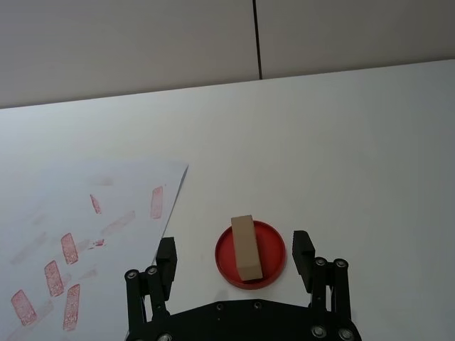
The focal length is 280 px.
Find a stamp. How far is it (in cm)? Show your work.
Location: (245, 248)
Endpoints: (240, 216), (251, 279)
Size in pixels = √((251 - 240)² + (279 - 216)²) = 64 px
True size ≈ 5.3 cm
Depth = focal length × true size / size in pixels = 280 × 5.3 / 64 = 23.2 cm
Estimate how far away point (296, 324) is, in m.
0.102
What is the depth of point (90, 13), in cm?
39.3
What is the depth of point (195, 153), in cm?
36.2
